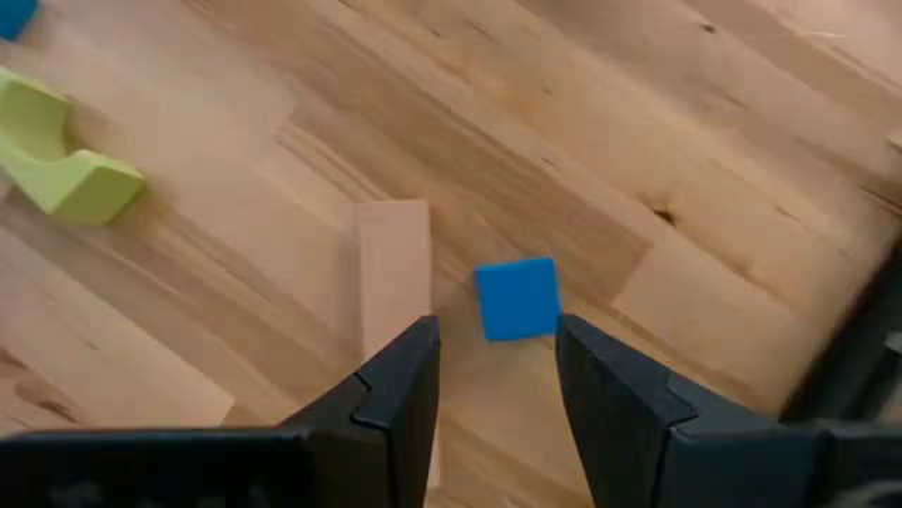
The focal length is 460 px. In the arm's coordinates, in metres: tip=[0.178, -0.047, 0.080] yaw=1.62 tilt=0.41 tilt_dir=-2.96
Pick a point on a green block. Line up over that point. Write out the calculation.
Green block: pixel (64, 161)
Going straight down, the gripper lands at: (494, 310)
Offset right in the image ≈ -0.173 m
Offset up in the image ≈ 0.061 m
Image right, in the arm's axes = (cos(yaw), sin(yaw)) = (cos(1.62), sin(1.62)) = (-0.049, 0.999)
Image up, in the arm's axes = (-sin(yaw), cos(yaw)) = (-0.999, -0.049)
Move = offset right × image right + offset up × image up = -0.173 × (-0.049, 0.999) + 0.061 × (-0.999, -0.049) = (-0.052, -0.176) m
Target = tip + move = (0.178, -0.047) + (-0.052, -0.176) = (0.126, -0.223) m
Length of the move = √((-0.052)² + (-0.176)²) = 0.184 m
Already lined up (within 0.02 m)? 0.184 ≥ 0.02, so no
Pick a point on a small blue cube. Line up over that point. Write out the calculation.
Small blue cube: pixel (515, 299)
Going straight down, the gripper lands at: (494, 310)
Offset right in the image ≈ 0.008 m
Offset up in the image ≈ 0.005 m
Image right, in the arm's axes = (cos(yaw), sin(yaw)) = (cos(1.62), sin(1.62)) = (-0.049, 0.999)
Image up, in the arm's axes = (-sin(yaw), cos(yaw)) = (-0.999, -0.049)
Move = offset right × image right + offset up × image up = 0.008 × (-0.049, 0.999) + 0.005 × (-0.999, -0.049) = (-0.005, 0.008) m
Target = tip + move = (0.178, -0.047) + (-0.005, 0.008) = (0.173, -0.039) m
Length of the move = √((-0.005)² + 0.008²) = 0.009 m
Already lined up (within 0.02 m)? 0.009 < 0.02, so yes
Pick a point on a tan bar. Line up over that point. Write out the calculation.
Tan bar: pixel (392, 282)
Going straight down, the gripper lands at: (494, 310)
Offset right in the image ≈ -0.047 m
Offset up in the image ≈ 0.011 m
Image right, in the arm's axes = (cos(yaw), sin(yaw)) = (cos(1.62), sin(1.62)) = (-0.049, 0.999)
Image up, in the arm's axes = (-sin(yaw), cos(yaw)) = (-0.999, -0.049)
Move = offset right × image right + offset up × image up = -0.047 × (-0.049, 0.999) + 0.011 × (-0.999, -0.049) = (-0.009, -0.047) m
Target = tip + move = (0.178, -0.047) + (-0.009, -0.047) = (0.169, -0.094) m
Length of the move = √((-0.009)² + (-0.047)²) = 0.048 m
Already lined up (within 0.02 m)? 0.048 ≥ 0.02, so no
